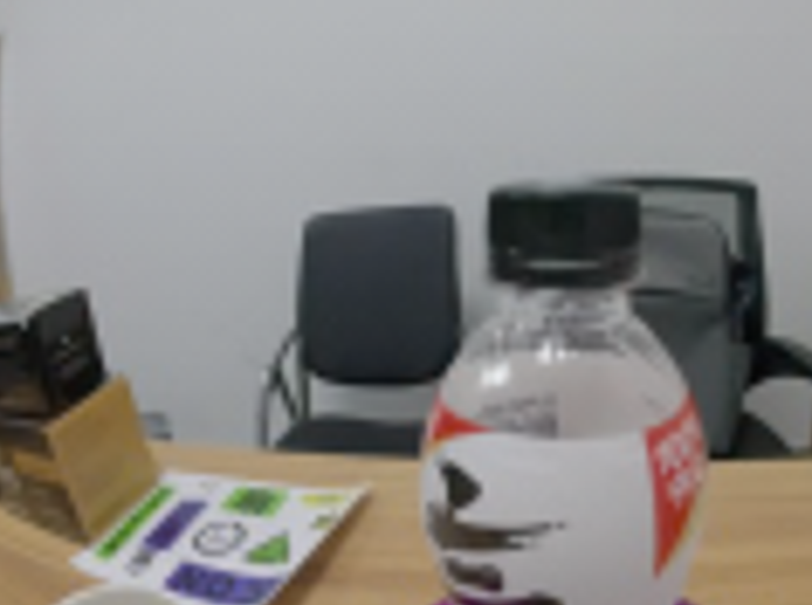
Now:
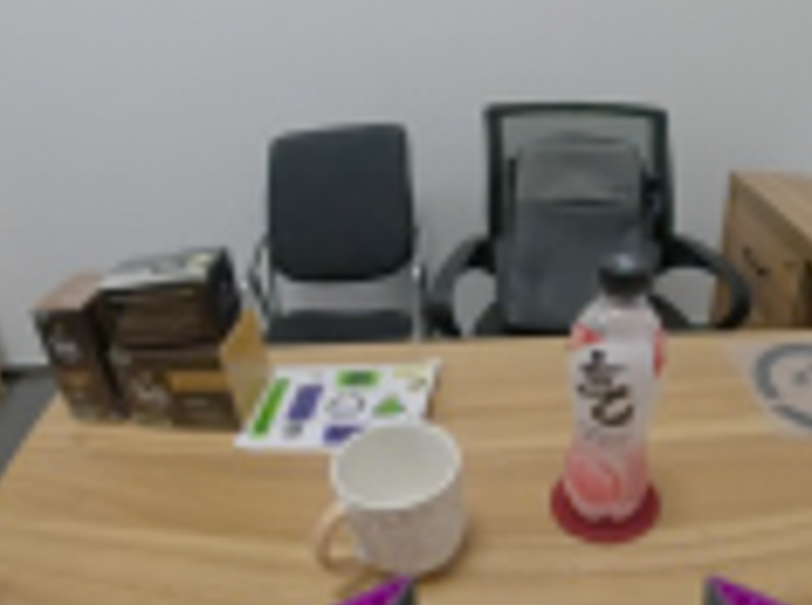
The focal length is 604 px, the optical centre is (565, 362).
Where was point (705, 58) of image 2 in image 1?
[799, 132]
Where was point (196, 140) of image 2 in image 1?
[235, 220]
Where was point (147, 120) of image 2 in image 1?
[187, 193]
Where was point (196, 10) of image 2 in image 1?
[237, 76]
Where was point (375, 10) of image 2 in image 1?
[425, 80]
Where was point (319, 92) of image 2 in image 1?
[366, 172]
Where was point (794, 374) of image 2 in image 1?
out of view
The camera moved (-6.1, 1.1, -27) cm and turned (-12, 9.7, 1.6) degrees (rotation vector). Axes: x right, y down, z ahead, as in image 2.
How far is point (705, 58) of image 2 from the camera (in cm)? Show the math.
Same point in image 1: (799, 132)
Lens distortion: too large to triangulate
Estimated depth ≈ 155.0 cm
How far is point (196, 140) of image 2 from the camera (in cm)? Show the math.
Same point in image 1: (235, 220)
Lens distortion: too large to triangulate
Estimated depth ≈ 145.4 cm
